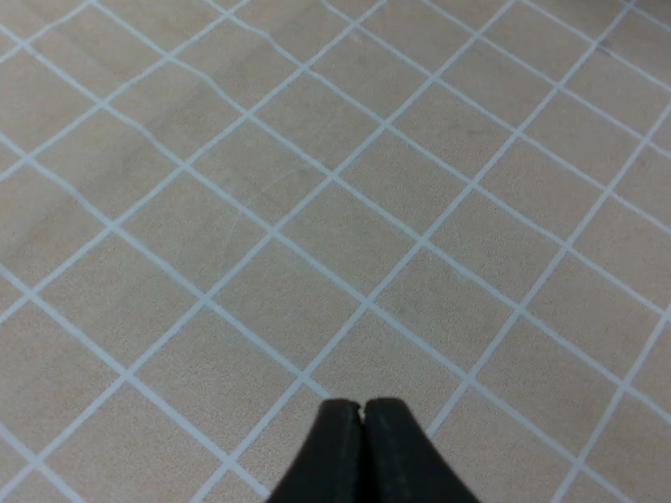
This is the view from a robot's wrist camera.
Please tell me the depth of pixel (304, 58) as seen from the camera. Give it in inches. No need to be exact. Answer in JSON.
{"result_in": 14}
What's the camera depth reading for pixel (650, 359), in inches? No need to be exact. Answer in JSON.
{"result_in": 11}
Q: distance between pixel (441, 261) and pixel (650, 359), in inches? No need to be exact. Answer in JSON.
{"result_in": 4}
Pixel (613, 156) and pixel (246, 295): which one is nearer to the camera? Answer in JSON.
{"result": "pixel (246, 295)"}
